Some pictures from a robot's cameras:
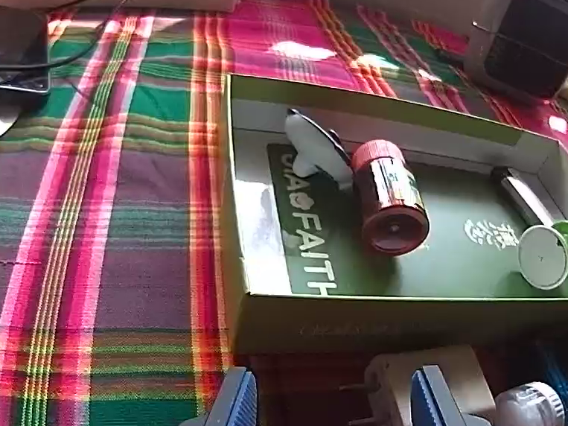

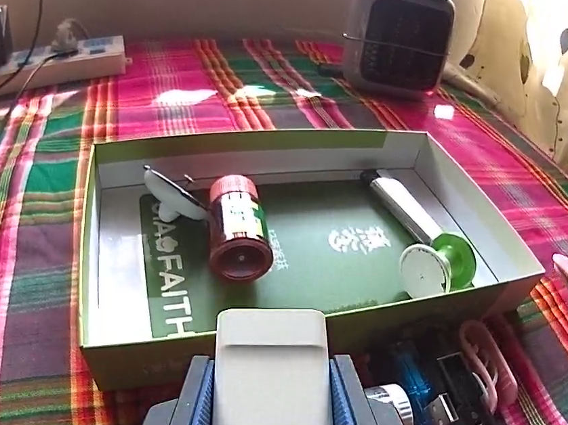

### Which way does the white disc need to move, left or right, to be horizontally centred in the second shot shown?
right

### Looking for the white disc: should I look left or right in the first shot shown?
right

